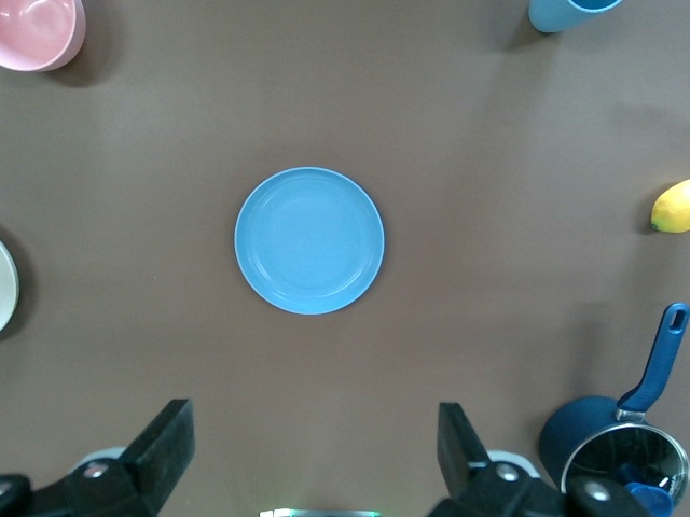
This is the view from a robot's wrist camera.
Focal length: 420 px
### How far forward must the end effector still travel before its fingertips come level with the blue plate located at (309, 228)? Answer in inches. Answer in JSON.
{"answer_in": 16.2}

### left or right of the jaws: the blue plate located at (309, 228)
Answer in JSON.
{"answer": "left"}

